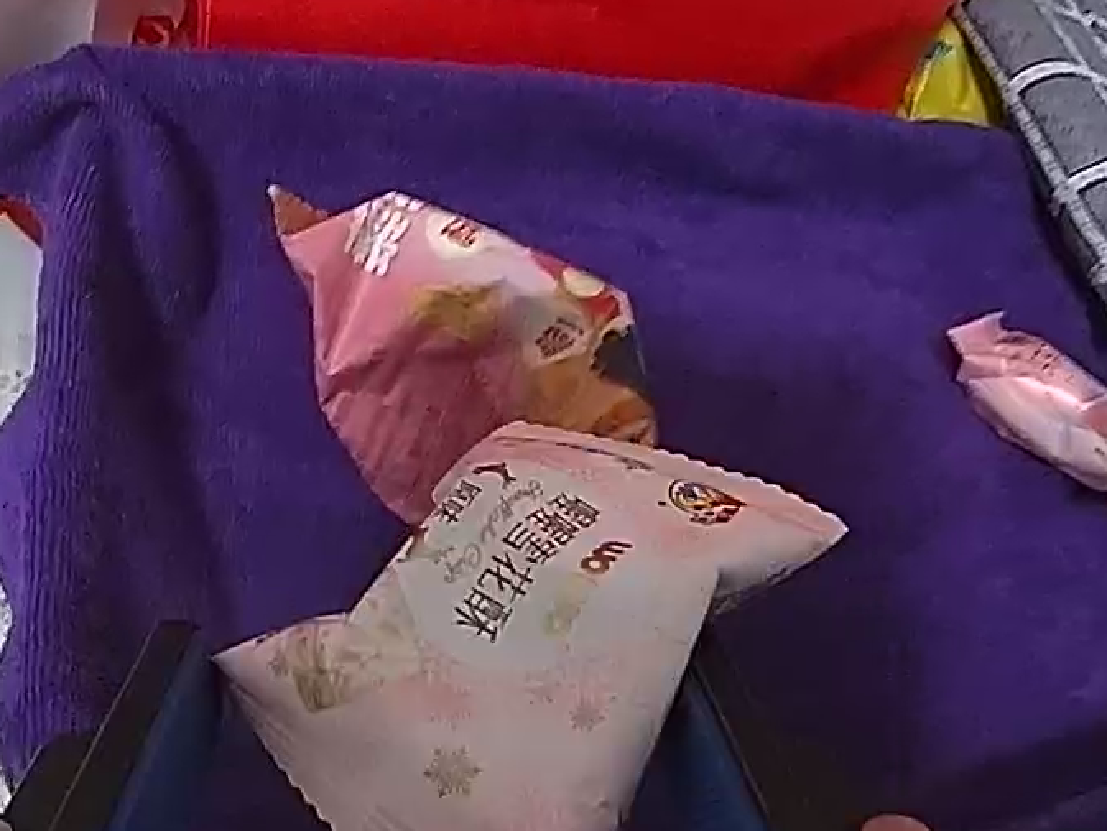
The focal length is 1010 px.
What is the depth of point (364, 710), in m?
0.104
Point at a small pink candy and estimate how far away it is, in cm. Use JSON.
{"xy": [1045, 400], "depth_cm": 23.6}
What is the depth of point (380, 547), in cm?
19.5
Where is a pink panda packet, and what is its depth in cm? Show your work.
Pixel: (451, 331)
Endpoints: (312, 363), (620, 291)
Apparent size = sqrt((620 - 312)**2 + (363 - 291)**2) = 316 px
Physical size ~ 5.4 cm
Distance = focal length * physical size / apparent size = 1010 * 5.4 / 316 = 17.3 cm
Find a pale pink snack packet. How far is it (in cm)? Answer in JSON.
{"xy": [532, 663], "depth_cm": 10.5}
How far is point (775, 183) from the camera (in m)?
0.276
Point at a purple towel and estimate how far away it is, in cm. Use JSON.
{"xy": [782, 264], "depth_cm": 26.9}
